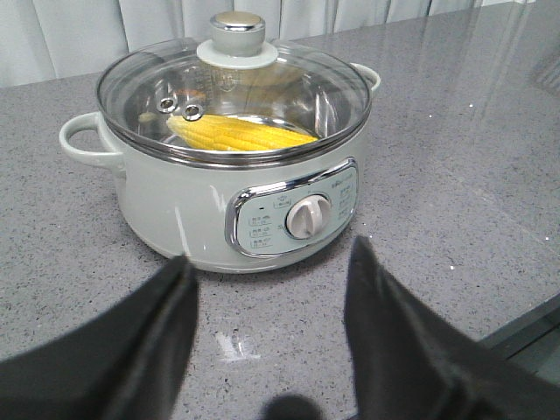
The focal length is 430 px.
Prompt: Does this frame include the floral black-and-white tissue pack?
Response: no

Prompt: Determine whether the corn is located at a distance greater than 96cm from the camera.
Response: no

Prompt: Measure how far the pot at (x=229, y=175) and the spot at pixel (x=411, y=33) are from each other. Tell me briefly.
Response: ~74.3cm

Prompt: From this vantage point, how far off is the spot at pixel (x=91, y=47)? Tell me briefly.
Response: Maybe 67.8cm.

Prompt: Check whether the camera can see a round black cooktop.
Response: no

